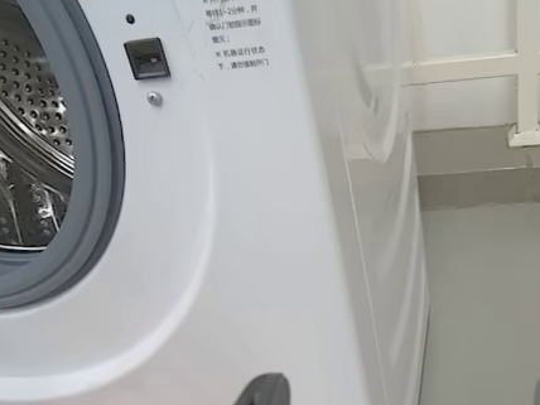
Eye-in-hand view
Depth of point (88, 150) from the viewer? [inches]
18.4 in
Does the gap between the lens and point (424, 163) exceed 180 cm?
no
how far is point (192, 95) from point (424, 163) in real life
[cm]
97.8 cm
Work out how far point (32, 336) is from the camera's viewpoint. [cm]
56.8 cm
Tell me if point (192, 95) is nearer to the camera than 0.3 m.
no
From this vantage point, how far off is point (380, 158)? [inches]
23.6 in
